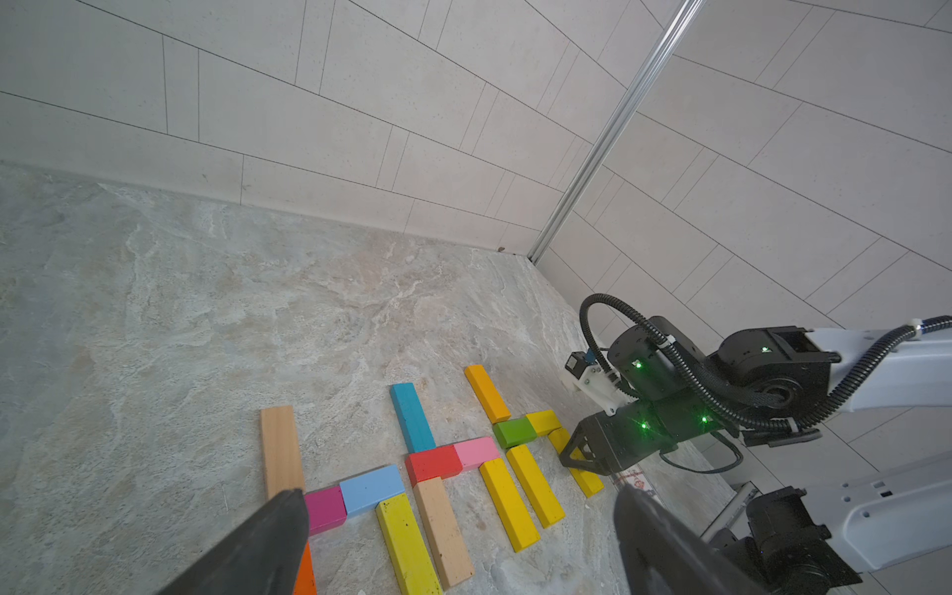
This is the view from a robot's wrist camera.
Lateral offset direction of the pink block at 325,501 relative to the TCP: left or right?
left
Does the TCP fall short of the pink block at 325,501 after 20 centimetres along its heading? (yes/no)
no
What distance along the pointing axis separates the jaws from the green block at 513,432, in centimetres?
27.6 centimetres
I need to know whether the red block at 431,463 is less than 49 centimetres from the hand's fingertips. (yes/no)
yes
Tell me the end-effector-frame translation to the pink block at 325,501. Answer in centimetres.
left 12.3 centimetres, down 18.7 centimetres, forward 13.2 centimetres
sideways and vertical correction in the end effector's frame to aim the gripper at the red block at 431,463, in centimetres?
left 3.4 centimetres, down 21.9 centimetres
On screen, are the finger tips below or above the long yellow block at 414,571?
above
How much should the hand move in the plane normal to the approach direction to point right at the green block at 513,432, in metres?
right 0.071 metres, down 0.257 metres
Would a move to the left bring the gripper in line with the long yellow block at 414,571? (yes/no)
yes
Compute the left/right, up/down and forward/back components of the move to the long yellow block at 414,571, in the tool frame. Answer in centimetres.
left 4.1 centimetres, down 23.0 centimetres, forward 10.0 centimetres
